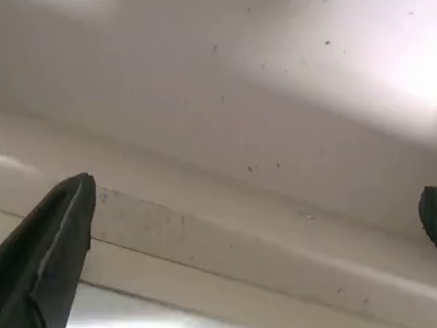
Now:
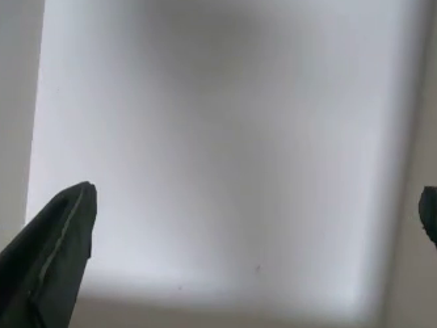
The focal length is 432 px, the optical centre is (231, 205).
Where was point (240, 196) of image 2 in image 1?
[253, 125]
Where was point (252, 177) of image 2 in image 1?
[274, 104]
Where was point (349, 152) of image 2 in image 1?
[403, 101]
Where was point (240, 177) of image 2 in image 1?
[259, 100]
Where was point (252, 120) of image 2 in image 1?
[295, 24]
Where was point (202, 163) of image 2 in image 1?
[214, 68]
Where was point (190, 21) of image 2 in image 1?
out of view
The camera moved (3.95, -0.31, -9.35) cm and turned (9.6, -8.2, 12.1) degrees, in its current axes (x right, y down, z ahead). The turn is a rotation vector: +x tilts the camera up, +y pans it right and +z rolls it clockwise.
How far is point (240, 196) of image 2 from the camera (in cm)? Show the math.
Same point in image 1: (253, 125)
Lens distortion: small
Without the rotation = (253, 125) rotated by (-9.6, 8.2, -12.1) degrees = (305, 188)
Parallax in x = 305 - 240 = 65 px
Pixels from centre = 305 - 231 = 74 px
Depth = (focal length · move right - pixels from centre · move ahead) / parallax = (432 · 3.95 - 74 · (-9.35)) / 65 = (1706.4 - (-691.9)) / 65 = 2398.3 / 65 = 36.9 cm
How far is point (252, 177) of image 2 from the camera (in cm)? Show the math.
Same point in image 1: (274, 104)
Lens distortion: small
Without the rotation = (274, 104) rotated by (-9.6, 8.2, -12.1) degrees = (321, 163)
Parallax in x = 321 - 252 = 69 px
Pixels from centre = 321 - 231 = 90 px
Depth = (focal length · move right - pixels from centre · move ahead) / parallax = (432 · 3.95 - 90 · (-9.35)) / 69 = (1706.4 - (-841.5)) / 69 = 2547.9 / 69 = 36.9 cm
